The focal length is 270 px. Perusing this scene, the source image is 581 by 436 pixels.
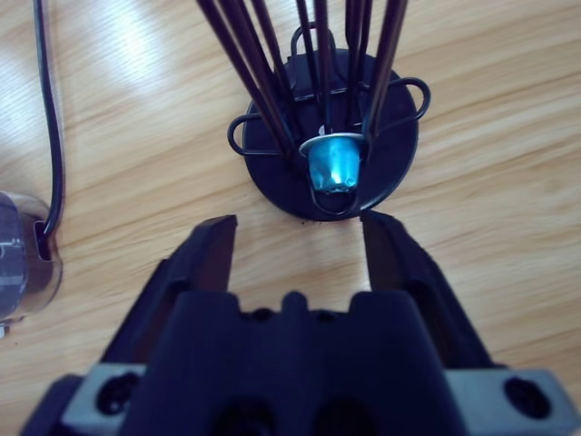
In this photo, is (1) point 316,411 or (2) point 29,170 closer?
(1) point 316,411

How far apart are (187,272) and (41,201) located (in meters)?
0.222

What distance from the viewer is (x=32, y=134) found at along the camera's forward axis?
0.217 meters

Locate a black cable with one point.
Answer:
[49, 109]

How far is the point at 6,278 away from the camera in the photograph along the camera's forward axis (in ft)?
0.552

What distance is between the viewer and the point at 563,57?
0.159 meters

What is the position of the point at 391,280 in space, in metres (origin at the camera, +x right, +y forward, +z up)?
(0.029, 0.084, -0.015)

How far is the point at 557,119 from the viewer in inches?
6.21

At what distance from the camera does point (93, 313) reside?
0.197 metres

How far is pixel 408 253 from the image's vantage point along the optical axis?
8.2 centimetres

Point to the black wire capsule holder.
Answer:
(392, 160)

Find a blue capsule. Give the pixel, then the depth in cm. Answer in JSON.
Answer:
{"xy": [334, 163], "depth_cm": 13.7}

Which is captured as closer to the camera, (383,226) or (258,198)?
(383,226)

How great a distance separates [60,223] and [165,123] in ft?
0.374

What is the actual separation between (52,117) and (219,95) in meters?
0.141

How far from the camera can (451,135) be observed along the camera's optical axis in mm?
167

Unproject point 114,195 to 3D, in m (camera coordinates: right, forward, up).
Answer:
(-0.136, 0.200, 0.026)

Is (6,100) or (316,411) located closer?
(316,411)

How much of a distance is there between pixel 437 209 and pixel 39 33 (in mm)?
349

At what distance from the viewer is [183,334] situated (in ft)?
0.171
